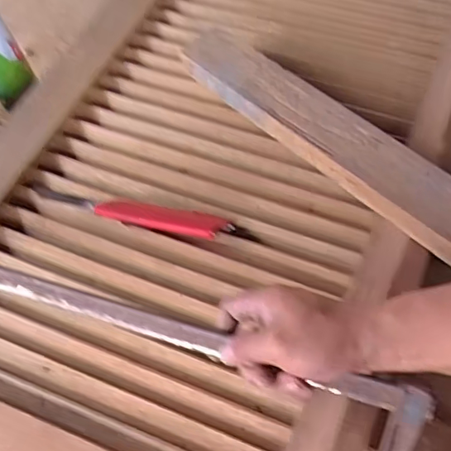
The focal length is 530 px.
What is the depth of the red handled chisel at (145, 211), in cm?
54.3
